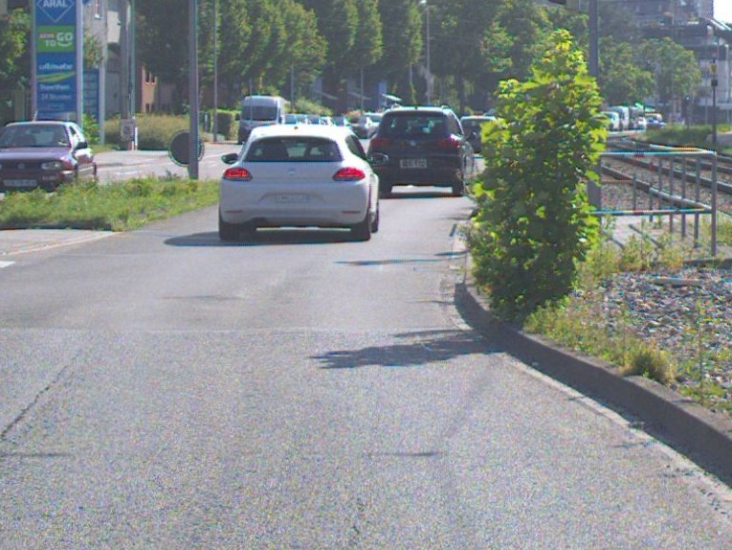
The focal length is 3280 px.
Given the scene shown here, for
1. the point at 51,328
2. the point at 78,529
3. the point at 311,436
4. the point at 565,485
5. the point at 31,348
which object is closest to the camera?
the point at 78,529

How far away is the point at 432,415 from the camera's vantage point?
16600 millimetres

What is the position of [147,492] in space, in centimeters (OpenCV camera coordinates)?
(-88, 87, 1331)

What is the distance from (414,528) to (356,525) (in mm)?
238

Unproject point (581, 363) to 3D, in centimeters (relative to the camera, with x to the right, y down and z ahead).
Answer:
(123, 51, 1879)

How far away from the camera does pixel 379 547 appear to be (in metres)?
11.7

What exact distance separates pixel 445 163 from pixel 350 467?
148 ft

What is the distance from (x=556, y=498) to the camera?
43.2 feet

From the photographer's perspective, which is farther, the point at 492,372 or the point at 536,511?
the point at 492,372

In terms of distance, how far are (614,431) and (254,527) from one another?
12.9 ft

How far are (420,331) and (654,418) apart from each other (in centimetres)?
723

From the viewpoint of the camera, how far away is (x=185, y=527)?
12.2 meters

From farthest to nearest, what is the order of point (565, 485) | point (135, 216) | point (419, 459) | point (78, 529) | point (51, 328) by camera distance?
point (135, 216) > point (51, 328) > point (419, 459) > point (565, 485) > point (78, 529)

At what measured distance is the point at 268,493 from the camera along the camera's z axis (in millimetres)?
13314

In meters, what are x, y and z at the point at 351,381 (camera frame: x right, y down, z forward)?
(-0.08, 0.60, 18.52)

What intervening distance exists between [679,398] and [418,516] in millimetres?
3610

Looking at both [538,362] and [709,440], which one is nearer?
[709,440]

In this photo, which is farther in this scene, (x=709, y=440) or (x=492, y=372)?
(x=492, y=372)

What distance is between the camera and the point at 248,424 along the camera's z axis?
1619 centimetres

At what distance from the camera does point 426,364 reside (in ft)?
65.0

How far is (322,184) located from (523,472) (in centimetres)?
2357

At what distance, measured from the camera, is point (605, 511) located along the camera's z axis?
1282 cm

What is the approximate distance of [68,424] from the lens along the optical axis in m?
16.2
